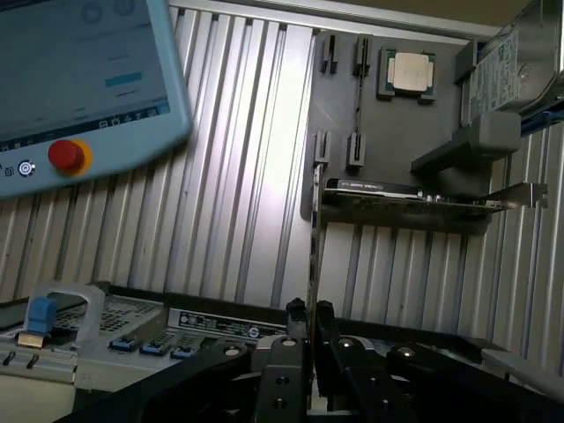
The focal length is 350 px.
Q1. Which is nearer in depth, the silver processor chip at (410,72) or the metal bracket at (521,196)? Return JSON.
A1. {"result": "metal bracket"}

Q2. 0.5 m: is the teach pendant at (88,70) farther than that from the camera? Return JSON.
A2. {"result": false}

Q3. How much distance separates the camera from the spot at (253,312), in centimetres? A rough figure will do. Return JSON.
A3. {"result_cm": 36}

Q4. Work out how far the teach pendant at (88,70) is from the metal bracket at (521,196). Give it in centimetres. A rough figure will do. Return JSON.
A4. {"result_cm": 42}

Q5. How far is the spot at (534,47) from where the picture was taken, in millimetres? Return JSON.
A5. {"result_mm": 269}

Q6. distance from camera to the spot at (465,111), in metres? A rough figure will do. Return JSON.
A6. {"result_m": 0.36}

